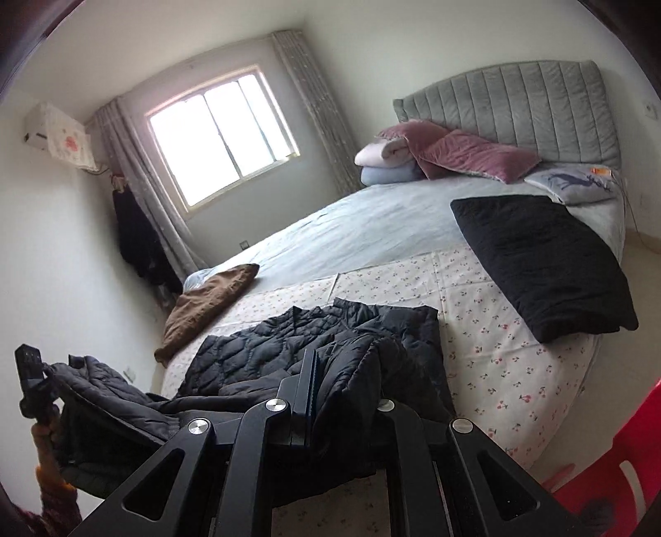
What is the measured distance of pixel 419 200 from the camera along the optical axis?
1.106m

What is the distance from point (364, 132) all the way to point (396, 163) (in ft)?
3.340

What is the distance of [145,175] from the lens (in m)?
1.659

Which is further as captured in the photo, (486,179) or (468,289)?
(486,179)

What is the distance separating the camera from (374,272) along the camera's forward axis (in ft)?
2.266

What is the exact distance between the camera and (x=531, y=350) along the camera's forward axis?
28.8cm

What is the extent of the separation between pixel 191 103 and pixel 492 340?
292.9 cm

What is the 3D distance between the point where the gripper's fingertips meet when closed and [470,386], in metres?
0.281

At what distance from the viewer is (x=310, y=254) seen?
0.998 meters

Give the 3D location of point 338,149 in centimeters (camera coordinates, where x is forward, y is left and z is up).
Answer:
(227.4, -8.3, 139.4)

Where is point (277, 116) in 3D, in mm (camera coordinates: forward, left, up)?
(2101, 539, 1735)

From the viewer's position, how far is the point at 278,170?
89.65 inches

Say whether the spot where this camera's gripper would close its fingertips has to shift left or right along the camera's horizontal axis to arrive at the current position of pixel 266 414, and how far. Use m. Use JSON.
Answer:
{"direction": "left", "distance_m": 0.022}

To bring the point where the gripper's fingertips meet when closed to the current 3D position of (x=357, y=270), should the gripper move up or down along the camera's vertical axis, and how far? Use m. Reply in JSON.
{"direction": "up", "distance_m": 0.091}

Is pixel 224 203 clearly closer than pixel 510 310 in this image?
No

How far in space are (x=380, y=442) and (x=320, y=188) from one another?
2.630 m

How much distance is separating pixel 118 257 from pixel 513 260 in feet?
8.224

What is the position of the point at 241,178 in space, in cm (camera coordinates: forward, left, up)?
(221.2, 87.2, 108.1)

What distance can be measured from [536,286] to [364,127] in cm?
236.6

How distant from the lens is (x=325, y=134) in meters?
2.176

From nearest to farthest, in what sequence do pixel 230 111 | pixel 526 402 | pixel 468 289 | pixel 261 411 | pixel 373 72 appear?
pixel 261 411, pixel 526 402, pixel 468 289, pixel 373 72, pixel 230 111

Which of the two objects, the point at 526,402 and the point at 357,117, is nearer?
the point at 526,402

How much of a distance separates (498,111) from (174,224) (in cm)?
263.8

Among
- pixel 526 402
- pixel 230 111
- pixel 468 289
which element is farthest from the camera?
pixel 230 111

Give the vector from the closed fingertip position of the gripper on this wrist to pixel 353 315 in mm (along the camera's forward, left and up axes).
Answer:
(376, -45, -16)

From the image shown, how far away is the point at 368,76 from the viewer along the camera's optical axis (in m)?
1.651

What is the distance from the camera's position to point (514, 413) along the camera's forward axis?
231mm
